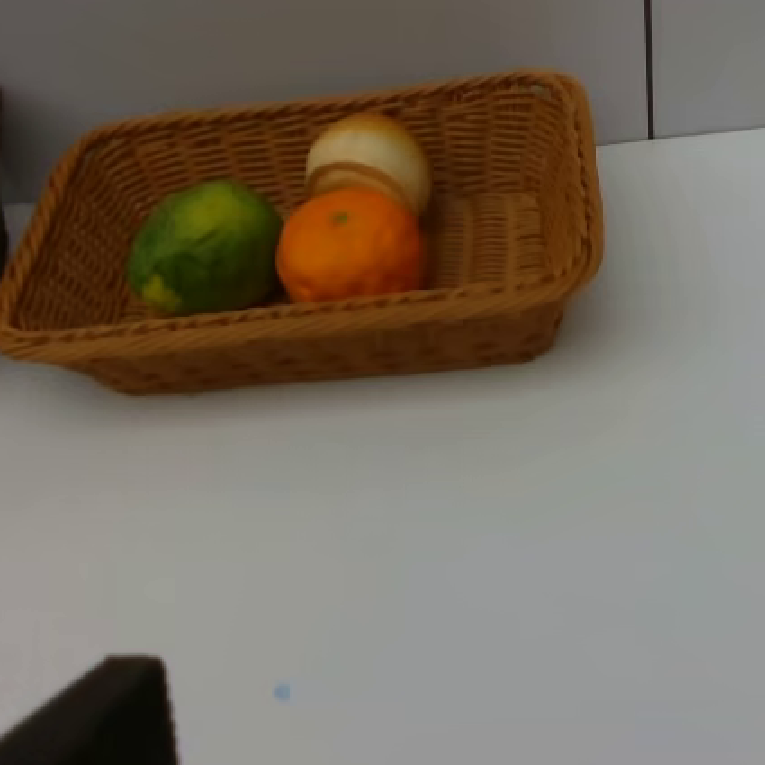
### How long does the tan basket measure from end to end? Reply in plain English.
297 millimeters.

